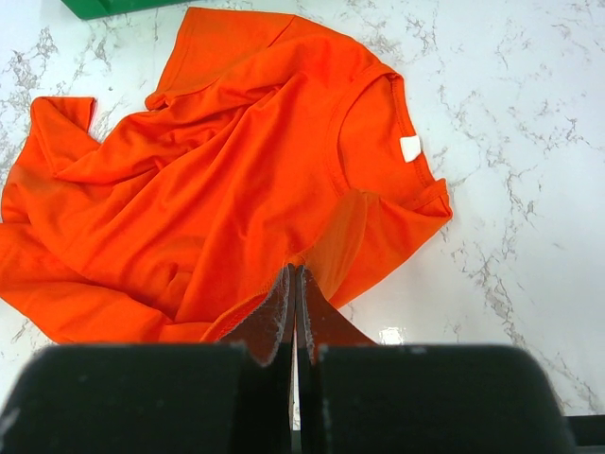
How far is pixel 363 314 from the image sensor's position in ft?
1.073

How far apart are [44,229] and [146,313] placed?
134mm

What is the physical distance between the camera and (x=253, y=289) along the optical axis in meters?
0.341

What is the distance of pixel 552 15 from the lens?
382mm

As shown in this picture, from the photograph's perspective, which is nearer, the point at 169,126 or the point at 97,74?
the point at 169,126

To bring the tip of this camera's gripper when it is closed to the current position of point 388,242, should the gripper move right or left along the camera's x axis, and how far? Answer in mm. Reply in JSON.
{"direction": "right", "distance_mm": 79}

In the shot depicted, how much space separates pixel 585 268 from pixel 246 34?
41.1cm

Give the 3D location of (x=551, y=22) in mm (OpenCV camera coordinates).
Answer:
(261, -214, 380)

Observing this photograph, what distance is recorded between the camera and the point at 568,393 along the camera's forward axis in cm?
29.0

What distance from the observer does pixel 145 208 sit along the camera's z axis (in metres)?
0.354

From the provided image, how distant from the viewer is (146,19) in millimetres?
454

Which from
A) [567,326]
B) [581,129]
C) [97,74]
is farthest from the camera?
[97,74]

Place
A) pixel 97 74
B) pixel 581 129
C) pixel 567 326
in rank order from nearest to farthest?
pixel 567 326 → pixel 581 129 → pixel 97 74

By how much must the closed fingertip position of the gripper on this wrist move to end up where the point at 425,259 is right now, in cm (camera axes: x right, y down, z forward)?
(11.5, 0.8, 18.3)

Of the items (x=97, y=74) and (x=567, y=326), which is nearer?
(x=567, y=326)

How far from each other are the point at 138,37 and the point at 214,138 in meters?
0.197

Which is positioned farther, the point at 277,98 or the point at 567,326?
the point at 277,98

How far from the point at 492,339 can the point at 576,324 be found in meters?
0.068

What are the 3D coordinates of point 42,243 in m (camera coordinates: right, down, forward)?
(-0.253, 0.015, 0.358)

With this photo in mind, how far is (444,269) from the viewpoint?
0.328 meters

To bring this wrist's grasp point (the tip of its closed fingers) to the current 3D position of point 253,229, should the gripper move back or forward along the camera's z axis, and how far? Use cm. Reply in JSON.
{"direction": "forward", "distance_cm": 20.1}

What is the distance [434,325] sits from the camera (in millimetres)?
317

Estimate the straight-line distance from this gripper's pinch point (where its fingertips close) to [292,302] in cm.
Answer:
4.1

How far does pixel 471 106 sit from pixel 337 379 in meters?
0.396

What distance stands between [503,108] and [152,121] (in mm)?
354

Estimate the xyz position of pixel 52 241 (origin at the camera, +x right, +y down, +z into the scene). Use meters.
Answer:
(-0.234, 0.013, 0.345)

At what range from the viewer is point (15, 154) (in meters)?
0.424
